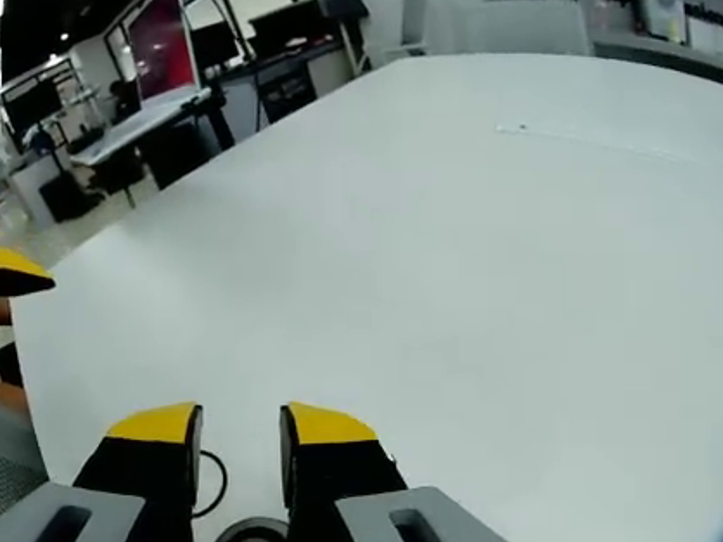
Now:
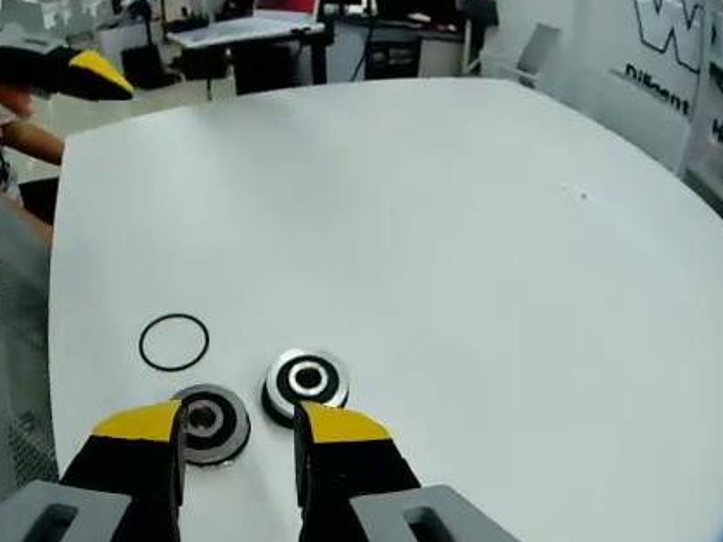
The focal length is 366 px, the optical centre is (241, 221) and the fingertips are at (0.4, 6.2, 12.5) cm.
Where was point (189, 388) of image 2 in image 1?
[227, 531]
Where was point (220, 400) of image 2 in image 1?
[266, 533]
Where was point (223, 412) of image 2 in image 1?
out of view
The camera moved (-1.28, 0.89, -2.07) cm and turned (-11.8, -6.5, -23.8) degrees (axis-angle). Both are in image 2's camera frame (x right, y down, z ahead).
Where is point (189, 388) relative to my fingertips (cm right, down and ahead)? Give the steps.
In image 1: (227, 531)
Lens distortion: too large to triangulate
Depth: about 16.6 cm
Right of the camera: about -2.6 cm
Down from the camera: about 8.2 cm
From the fingertips = (right, down, depth) - fingertips = (-2.6, 8.2, 16.6) - (0.4, 6.2, 12.5) = (-3.0, 2.0, 4.1) cm
Between the fingers? no
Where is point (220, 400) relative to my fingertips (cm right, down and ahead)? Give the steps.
In image 1: (266, 533)
Lens distortion: too large to triangulate
Depth: about 15.9 cm
Right of the camera: about -1.0 cm
Down from the camera: about 8.5 cm
From the fingertips = (right, down, depth) - fingertips = (-1.0, 8.5, 15.9) - (0.4, 6.2, 12.5) = (-1.4, 2.3, 3.4) cm
Between the fingers? no
